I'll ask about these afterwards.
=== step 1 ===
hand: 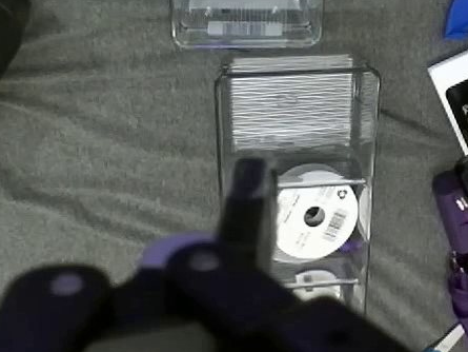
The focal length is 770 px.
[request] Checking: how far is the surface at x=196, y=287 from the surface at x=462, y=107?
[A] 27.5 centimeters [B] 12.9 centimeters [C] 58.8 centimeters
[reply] C
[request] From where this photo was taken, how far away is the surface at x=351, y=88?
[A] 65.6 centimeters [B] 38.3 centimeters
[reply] A
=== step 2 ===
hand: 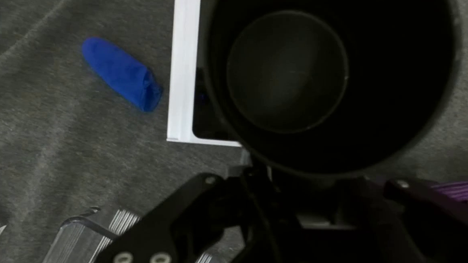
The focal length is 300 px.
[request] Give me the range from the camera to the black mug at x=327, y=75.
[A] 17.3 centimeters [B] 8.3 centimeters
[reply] A
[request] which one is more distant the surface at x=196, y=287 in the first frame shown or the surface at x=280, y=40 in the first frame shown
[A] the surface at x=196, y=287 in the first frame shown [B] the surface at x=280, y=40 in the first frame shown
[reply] B
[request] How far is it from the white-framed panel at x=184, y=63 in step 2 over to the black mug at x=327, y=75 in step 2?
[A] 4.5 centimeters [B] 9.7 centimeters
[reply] B
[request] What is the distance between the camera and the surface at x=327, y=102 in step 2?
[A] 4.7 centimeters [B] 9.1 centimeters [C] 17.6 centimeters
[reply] C
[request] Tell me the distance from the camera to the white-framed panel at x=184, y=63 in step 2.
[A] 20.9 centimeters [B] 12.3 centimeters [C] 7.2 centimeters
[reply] A
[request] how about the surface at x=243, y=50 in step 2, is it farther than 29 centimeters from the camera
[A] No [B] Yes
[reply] A
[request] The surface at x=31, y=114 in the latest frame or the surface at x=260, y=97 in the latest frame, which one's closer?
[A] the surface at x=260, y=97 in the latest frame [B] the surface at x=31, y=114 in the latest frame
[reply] A
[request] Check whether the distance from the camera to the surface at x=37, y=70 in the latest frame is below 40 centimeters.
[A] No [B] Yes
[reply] B
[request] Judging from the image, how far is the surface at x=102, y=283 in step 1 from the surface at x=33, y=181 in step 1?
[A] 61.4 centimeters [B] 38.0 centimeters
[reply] A
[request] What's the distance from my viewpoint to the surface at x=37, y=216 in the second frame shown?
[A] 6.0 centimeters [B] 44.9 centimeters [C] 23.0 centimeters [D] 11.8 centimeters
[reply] C
